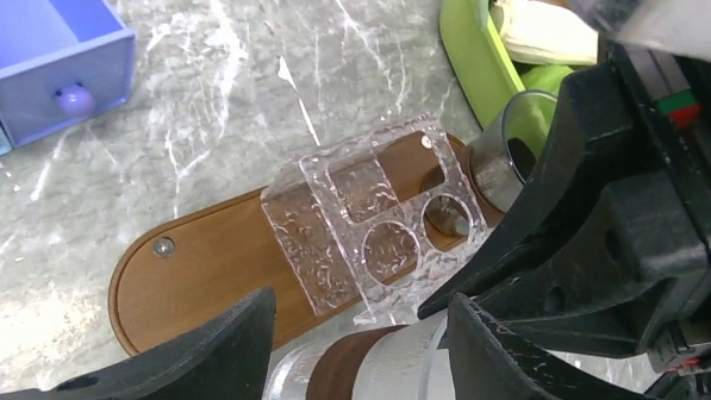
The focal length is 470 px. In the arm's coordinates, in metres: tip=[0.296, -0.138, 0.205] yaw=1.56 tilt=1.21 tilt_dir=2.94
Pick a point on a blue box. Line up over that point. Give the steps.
Blue box: pixel (69, 60)
Spot straight below the gripper: (238, 342)
Gap right in the picture ~ -0.113 m
Gap up in the picture ~ 0.131 m
Picture right, in the arm's axes = (cos(yaw), sin(yaw)) = (cos(1.56), sin(1.56)) = (0.011, 1.000)
Picture up, in the arm's axes = (-sin(yaw), cos(yaw)) = (-1.000, 0.011)
Move = gap right * picture right + gap up * picture up = -0.113 * (0.011, 1.000) + 0.131 * (-1.000, 0.011) = (-0.132, -0.112) m
New position = tip + move = (0.296, -0.138) + (-0.132, -0.112) = (0.164, -0.250) m
Length of the move = sqrt((-0.132)**2 + (-0.112)**2) = 0.173 m
Already lined up (within 0.02 m)? 0.173 >= 0.02, so no
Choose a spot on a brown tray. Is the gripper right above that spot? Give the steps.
Brown tray: pixel (226, 255)
Spot straight below the gripper: (238, 342)
Gap right in the picture ~ -0.018 m
Gap up in the picture ~ 0.052 m
Picture right, in the arm's axes = (cos(yaw), sin(yaw)) = (cos(1.56), sin(1.56)) = (0.011, 1.000)
Picture up, in the arm's axes = (-sin(yaw), cos(yaw)) = (-1.000, 0.011)
Move = gap right * picture right + gap up * picture up = -0.018 * (0.011, 1.000) + 0.052 * (-1.000, 0.011) = (-0.052, -0.017) m
New position = tip + move = (0.296, -0.138) + (-0.052, -0.017) = (0.244, -0.155) m
Length of the move = sqrt((-0.052)**2 + (-0.017)**2) = 0.055 m
Lined up (within 0.02 m)? 0.055 >= 0.02, so no
